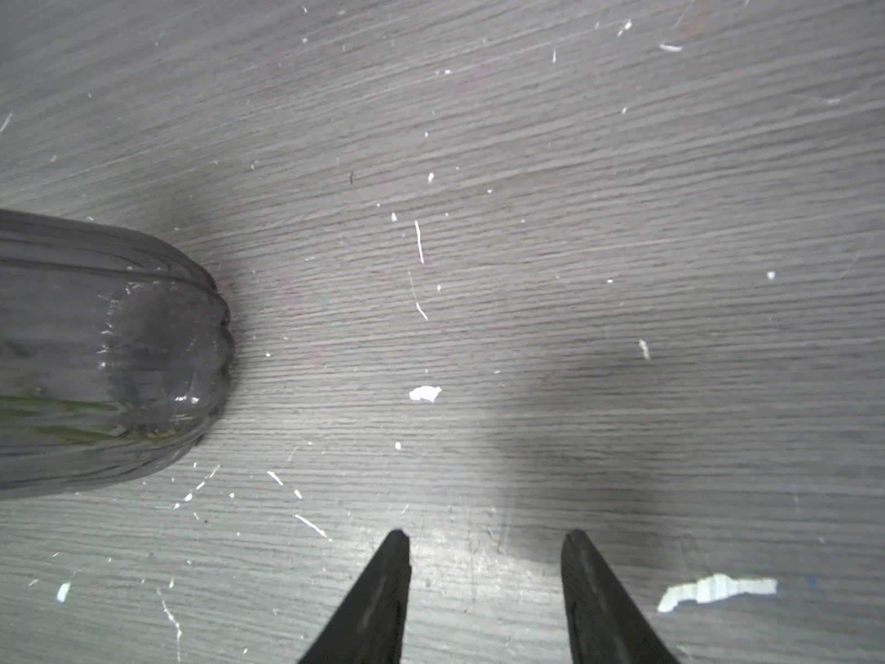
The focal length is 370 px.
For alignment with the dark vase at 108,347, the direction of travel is left.
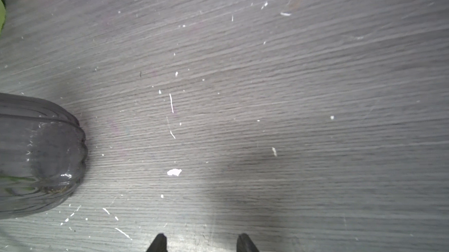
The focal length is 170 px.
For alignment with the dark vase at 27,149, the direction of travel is left.
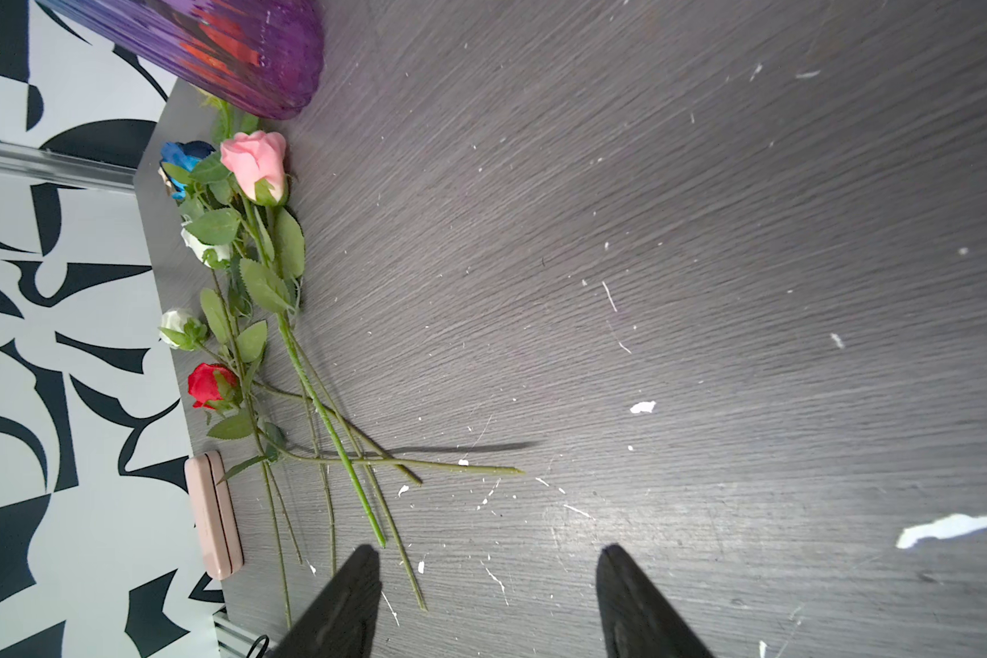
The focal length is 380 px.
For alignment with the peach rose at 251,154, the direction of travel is left.
